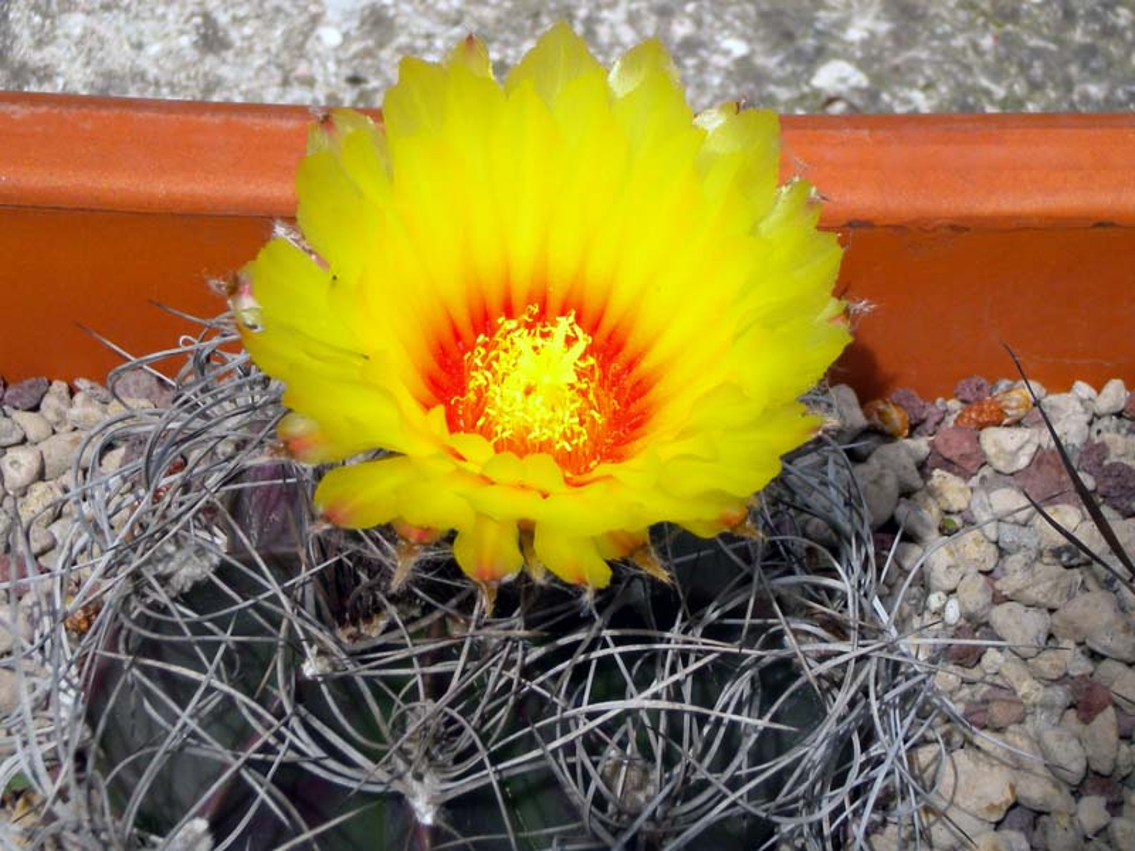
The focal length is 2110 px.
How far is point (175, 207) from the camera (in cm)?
33.4
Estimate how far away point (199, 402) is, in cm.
30.2
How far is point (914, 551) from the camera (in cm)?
35.0
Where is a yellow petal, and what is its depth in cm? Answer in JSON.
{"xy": [554, 64], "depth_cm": 25.1}
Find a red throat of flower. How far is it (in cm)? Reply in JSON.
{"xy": [546, 393], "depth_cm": 26.0}
